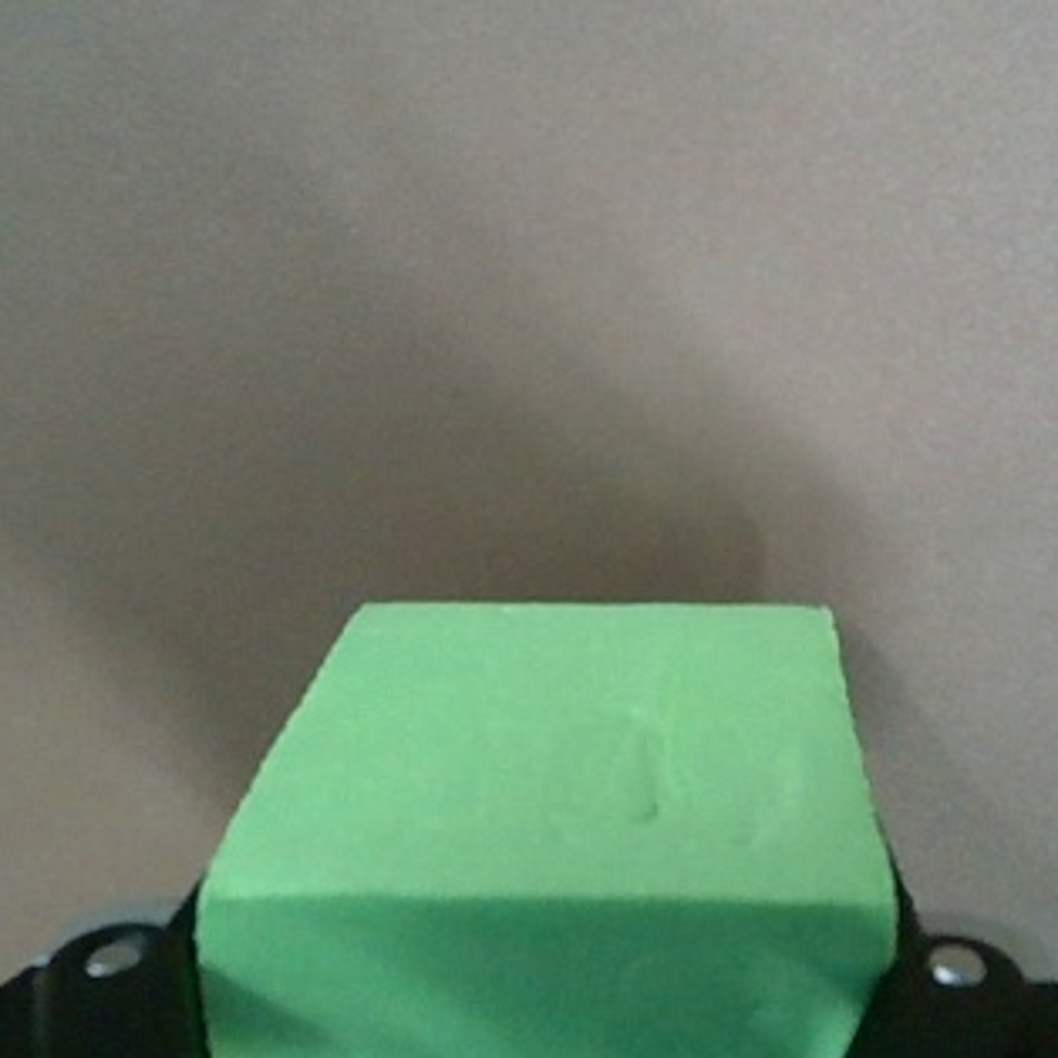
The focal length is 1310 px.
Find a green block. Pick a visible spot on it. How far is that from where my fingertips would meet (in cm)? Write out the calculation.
Where the fingertips would meet: pixel (572, 879), depth ≈ 16.4 cm
Green block: pixel (550, 908), depth ≈ 10.4 cm
Forward = object depth − fingertip depth = 10.4 − 16.4 = -6.0 cm
Right of the fingertips ≈ 0.2 cm
Down from the fingertips ≈ -2.0 cm
Total distance = √(forward² + right² + down²) = √((-6.0)² + 0.2² + (-2.0)²) = 6.3 cm
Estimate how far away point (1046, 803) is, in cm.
18.2
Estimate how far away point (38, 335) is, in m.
0.180
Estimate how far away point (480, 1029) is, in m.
0.107
